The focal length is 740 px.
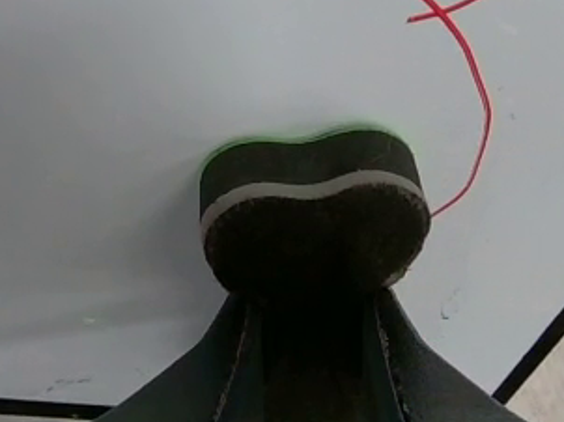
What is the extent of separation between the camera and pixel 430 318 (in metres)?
0.169

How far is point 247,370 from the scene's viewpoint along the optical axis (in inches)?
4.29

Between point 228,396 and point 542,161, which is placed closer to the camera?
point 228,396

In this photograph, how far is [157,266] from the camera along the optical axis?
144 millimetres

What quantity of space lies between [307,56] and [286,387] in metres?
0.063

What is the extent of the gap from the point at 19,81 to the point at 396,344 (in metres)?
0.069

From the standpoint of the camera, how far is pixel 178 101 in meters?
0.121

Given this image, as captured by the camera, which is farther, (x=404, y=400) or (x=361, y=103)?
(x=361, y=103)

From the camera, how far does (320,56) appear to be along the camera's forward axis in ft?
0.393

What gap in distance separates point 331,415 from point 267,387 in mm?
15

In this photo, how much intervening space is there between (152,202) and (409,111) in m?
0.049

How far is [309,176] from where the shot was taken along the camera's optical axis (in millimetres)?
122

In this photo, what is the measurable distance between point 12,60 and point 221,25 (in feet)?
0.103

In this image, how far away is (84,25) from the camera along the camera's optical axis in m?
0.109

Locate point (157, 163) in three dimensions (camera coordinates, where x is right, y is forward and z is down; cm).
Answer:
(-2.1, 12.8, -0.8)

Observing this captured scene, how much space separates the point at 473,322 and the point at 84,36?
0.110m

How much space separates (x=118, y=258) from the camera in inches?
5.53

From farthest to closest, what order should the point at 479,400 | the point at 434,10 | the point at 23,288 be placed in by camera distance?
the point at 23,288 > the point at 434,10 > the point at 479,400

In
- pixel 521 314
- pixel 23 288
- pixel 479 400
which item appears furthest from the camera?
pixel 521 314

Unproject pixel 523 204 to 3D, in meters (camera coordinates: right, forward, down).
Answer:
(0.050, 0.150, -0.001)

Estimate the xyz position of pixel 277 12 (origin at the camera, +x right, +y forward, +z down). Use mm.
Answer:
(-1, 113, -31)

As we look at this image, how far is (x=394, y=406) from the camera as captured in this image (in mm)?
86
